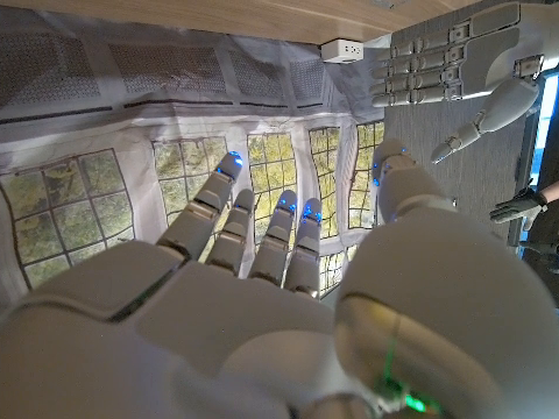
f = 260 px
Q1. distance pixel (306,63) and pixel (70,77)
[cm] Tell me briefly.
A1. Approximately 61.7 cm.

Q2. Pixel (331,253) is how far from the camera (cm)? Tell me briefly.
A2. Maybe 98.3 cm.

Q3. Tell me how far into the scene pixel (19,54) sits, measured from the camera. [cm] Tell me briefly.
A3. 42.0 cm or so.

Q4. For this image, is pixel (168,162) less than 20 cm away from the camera? (Y/N)
A4. N

Q5. Please report the distance between the lens and pixel (124,79). [cm] Tell me briefly.
A5. Its depth is about 48.1 cm.

Q6. Check whether the distance from the camera to pixel (70,77) exceeds 20 cm. (Y/N)
A6. Y

Q7. I'd like the distance from the camera to pixel (306,63). [cm] Tell me briefly.
A7. Somewhere near 82.4 cm.

Q8. Report the point-to-point distance between pixel (124,79) and pixel (177,61). [cm] Tell me briefly.
A8. I'd say 11.9 cm.

